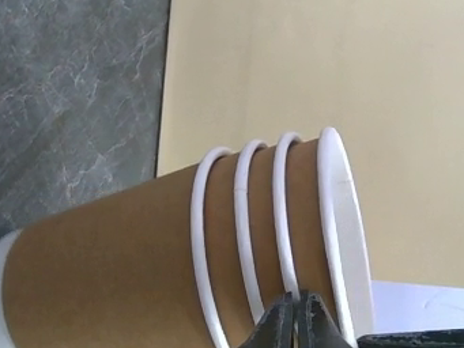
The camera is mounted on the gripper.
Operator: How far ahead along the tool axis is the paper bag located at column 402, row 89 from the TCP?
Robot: Approx. 17.5 centimeters.
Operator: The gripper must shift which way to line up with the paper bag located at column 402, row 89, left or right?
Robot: Right.
